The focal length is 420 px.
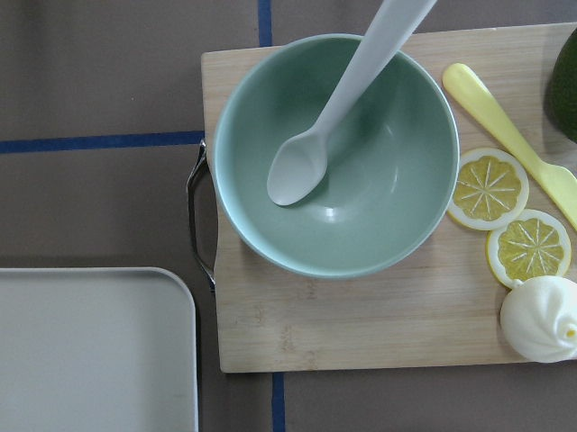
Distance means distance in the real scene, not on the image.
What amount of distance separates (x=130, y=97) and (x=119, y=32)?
0.05m

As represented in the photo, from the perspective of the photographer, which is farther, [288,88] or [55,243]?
[55,243]

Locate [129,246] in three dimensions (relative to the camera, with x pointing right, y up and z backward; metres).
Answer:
(-0.127, -0.025, -0.329)

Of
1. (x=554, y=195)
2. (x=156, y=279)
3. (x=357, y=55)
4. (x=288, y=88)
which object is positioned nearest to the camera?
(x=357, y=55)

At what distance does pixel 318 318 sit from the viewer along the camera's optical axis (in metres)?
0.31

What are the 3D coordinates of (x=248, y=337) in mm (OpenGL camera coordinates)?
(-31, -91, -309)

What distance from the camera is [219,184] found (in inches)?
9.45

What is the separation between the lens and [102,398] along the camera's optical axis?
1.083 ft

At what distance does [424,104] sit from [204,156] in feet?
0.54

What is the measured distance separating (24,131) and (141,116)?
0.10 meters

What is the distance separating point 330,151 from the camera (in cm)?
28.3

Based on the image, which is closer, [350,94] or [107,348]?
[350,94]

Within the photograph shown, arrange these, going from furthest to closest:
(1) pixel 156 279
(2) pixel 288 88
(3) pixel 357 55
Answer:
(1) pixel 156 279, (2) pixel 288 88, (3) pixel 357 55

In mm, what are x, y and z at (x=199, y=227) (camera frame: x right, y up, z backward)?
(-70, -10, -325)

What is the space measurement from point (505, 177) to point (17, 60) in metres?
0.38

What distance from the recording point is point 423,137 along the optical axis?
247 millimetres

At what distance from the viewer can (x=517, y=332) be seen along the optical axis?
0.28 meters

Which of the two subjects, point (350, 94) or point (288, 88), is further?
point (288, 88)

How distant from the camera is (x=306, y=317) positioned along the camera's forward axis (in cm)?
30.6

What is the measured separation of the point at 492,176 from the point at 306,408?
0.726ft

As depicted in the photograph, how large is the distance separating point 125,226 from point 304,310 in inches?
6.08

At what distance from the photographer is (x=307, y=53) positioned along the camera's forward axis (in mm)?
240

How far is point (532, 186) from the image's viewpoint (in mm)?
294
